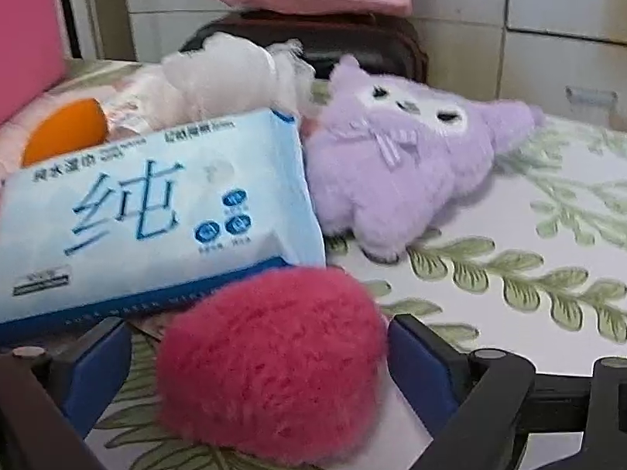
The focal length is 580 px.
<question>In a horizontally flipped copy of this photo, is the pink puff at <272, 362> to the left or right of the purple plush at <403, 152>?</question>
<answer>right</answer>
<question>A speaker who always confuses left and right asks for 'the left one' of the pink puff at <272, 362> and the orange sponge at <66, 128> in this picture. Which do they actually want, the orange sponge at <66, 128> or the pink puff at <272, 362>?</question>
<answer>the pink puff</answer>
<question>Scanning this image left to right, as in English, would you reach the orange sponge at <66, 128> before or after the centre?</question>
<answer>before</answer>
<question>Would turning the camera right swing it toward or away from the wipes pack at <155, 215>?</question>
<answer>away from</answer>
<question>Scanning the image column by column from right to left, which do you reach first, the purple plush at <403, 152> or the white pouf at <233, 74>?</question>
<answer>the purple plush</answer>
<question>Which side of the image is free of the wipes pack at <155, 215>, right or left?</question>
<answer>right</answer>
